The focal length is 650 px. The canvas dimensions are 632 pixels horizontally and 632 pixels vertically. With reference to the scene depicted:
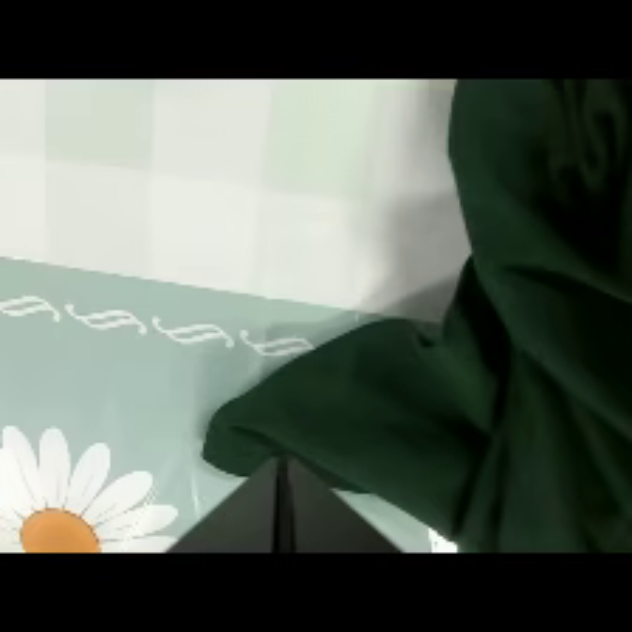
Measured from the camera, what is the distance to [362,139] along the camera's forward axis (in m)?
0.231

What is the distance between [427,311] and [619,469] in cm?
9.5

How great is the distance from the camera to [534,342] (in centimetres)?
23.3

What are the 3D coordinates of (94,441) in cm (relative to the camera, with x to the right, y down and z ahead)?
(-8.2, 4.1, 29.5)

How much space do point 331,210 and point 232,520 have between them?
13.6 cm

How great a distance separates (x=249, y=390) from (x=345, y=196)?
8.9 cm

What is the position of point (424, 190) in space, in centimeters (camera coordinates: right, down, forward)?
(5.5, -5.9, 23.6)

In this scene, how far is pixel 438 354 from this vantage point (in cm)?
25.0

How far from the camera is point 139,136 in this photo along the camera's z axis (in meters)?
0.240

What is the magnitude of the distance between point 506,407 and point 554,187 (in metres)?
0.084

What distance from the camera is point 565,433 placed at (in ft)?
0.815

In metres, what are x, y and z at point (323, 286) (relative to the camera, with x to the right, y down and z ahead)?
(0.019, -0.026, 0.255)

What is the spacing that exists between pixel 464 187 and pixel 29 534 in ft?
0.841

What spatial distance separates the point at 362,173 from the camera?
0.774ft

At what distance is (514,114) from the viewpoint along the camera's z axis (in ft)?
0.719

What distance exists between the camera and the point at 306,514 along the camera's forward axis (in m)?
0.149

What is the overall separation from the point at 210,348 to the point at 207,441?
0.043 m

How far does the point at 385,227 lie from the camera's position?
0.795 ft
